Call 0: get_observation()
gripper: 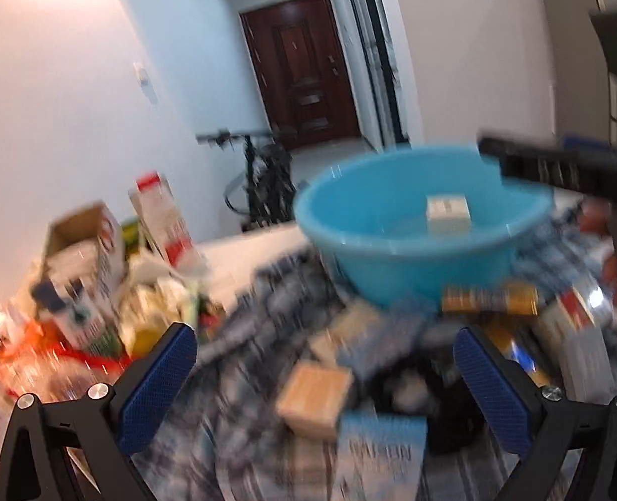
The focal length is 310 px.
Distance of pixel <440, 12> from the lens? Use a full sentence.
Seen from the camera, pixel <440, 12> lies at a depth of 106.1 cm.
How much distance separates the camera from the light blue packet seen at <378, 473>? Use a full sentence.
The estimated depth of the light blue packet seen at <378, 473> from the camera is 14.7 cm.
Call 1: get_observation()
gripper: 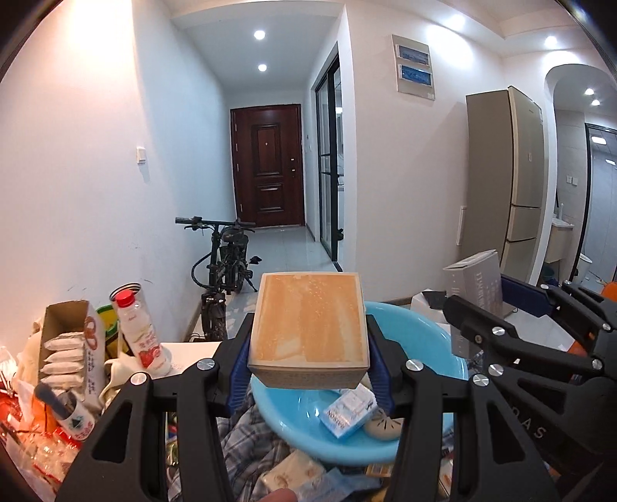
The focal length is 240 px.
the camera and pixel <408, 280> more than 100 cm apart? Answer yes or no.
Yes.
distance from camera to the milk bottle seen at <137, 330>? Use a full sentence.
The distance between the lens and the milk bottle seen at <137, 330> is 32.7 cm.
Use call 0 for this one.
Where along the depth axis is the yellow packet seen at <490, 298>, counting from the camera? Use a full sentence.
The yellow packet seen at <490, 298> is at a depth of 21.1 cm.
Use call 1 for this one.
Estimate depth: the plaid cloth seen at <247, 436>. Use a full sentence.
The depth of the plaid cloth seen at <247, 436> is 24.8 cm.
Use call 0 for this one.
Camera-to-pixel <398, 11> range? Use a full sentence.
The estimated depth of pixel <398, 11> from the camera is 110.0 cm.
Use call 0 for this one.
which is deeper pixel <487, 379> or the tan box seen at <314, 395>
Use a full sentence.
Of pixel <487, 379> and the tan box seen at <314, 395>, the camera is farther from the tan box seen at <314, 395>.
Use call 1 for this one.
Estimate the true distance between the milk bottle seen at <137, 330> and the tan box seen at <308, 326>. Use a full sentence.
The distance from the milk bottle seen at <137, 330> to the tan box seen at <308, 326> is 39.3 cm.
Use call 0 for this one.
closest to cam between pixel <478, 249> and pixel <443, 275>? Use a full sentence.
Of pixel <478, 249> and pixel <443, 275>, the one in front from the camera's view is pixel <478, 249>.
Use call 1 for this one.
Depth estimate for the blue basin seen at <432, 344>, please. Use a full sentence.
The blue basin seen at <432, 344> appears at a camera distance of 32.4 cm.
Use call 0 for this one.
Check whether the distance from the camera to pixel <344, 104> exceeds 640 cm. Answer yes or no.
No.
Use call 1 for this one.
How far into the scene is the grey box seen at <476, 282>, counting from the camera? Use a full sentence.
Relative to the camera, the grey box seen at <476, 282> sits at a depth of 11.3 cm.
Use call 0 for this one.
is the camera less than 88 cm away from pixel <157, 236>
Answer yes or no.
Yes.
